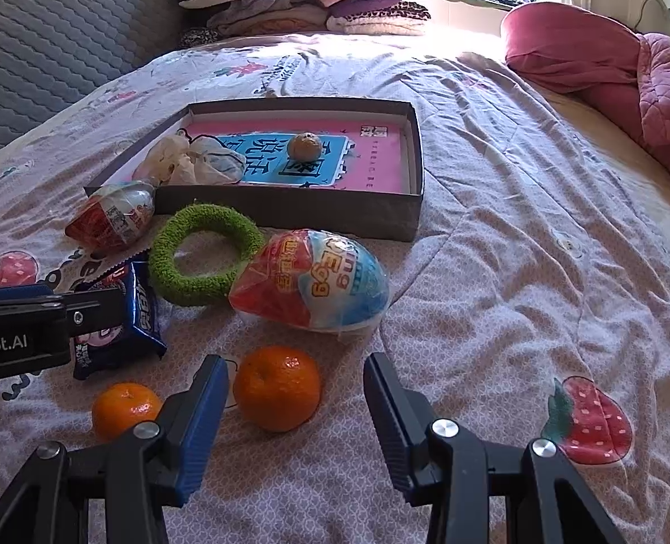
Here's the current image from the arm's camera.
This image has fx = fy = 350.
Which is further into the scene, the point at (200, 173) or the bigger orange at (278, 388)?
point at (200, 173)
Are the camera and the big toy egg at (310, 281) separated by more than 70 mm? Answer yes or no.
Yes.
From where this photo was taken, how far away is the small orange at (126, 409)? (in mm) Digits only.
130
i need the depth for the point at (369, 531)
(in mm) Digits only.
114
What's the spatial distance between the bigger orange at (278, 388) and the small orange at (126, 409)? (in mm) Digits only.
74
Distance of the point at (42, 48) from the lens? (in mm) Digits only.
521
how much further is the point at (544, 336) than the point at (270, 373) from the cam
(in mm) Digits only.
33
